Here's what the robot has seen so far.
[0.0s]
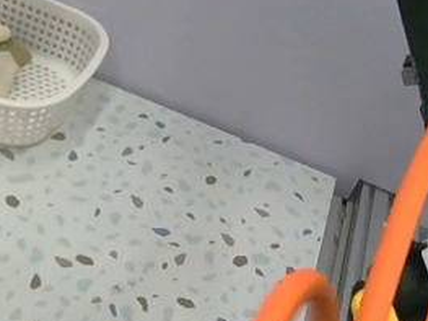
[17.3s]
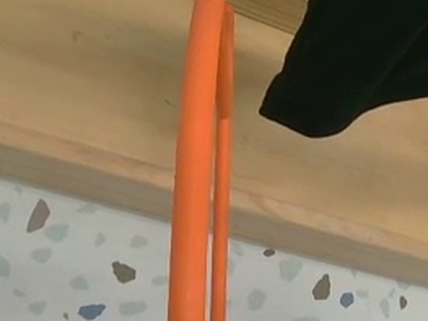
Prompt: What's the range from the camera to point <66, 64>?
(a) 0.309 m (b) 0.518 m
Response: (b)

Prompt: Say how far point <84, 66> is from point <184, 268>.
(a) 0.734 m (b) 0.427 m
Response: (b)

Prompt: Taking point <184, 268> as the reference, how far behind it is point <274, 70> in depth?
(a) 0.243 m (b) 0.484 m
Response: (b)

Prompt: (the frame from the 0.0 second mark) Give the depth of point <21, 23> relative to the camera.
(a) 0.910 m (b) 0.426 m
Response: (a)

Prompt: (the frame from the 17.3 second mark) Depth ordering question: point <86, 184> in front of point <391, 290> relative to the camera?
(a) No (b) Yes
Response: (b)

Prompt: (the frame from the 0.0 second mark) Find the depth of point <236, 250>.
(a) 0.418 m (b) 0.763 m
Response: (b)

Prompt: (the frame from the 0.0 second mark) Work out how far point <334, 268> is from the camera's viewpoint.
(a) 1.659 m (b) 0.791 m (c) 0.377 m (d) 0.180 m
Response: (b)

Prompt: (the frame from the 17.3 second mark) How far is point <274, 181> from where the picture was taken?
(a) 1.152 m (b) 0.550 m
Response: (b)

